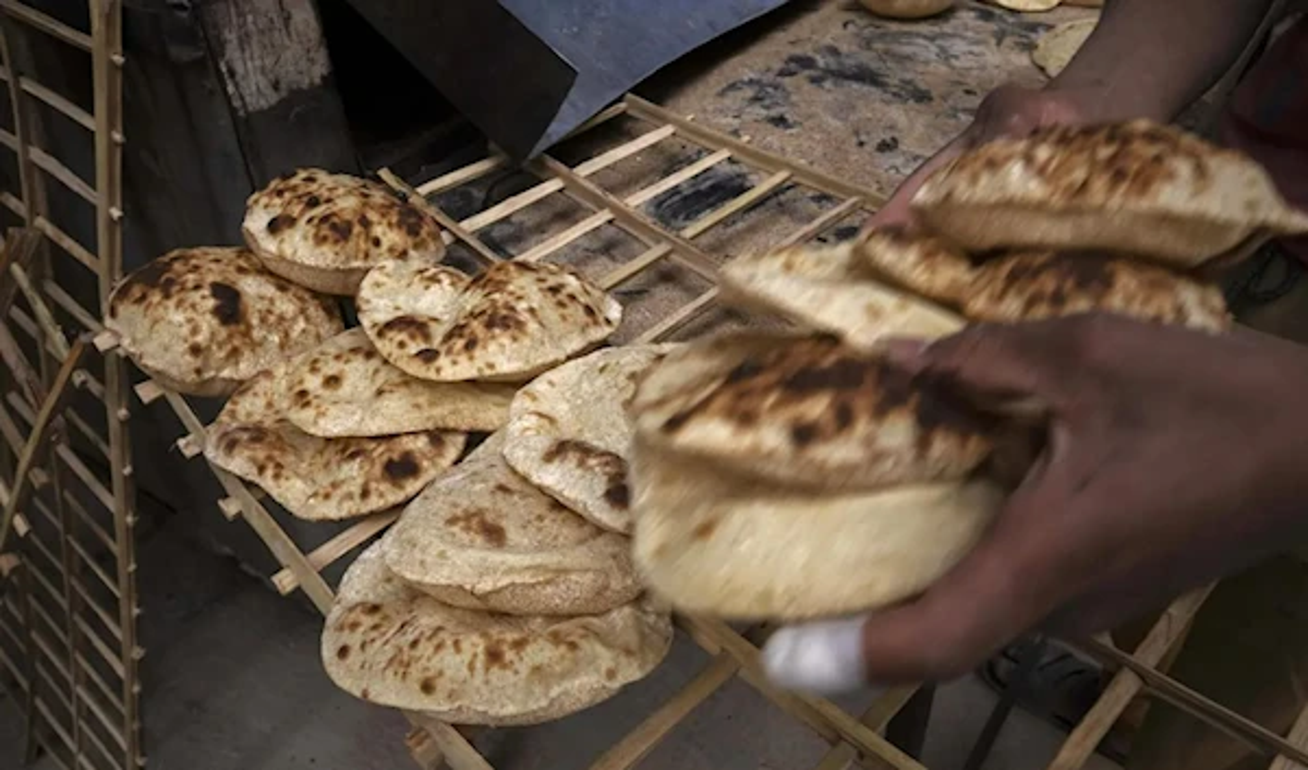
range to the point at column 674, row 280: 119.0 centimetres.
distance the pita bread located at column 794, row 542 to the bread on rack located at column 480, row 653: 28.2 centimetres.
the golden brown bread located at column 807, row 413 z-depth: 60.1 centimetres.
larger camera distance the pita bread located at column 794, row 542 or the bread on rack located at column 480, row 653: The bread on rack.
depth of the baladi bread located at column 1043, row 284: 64.8 centimetres.
the point at column 1136, row 518 range from camera: 54.6 centimetres.
far object the point at column 391, row 402 vs the point at column 840, row 406: The point at column 391, row 402.
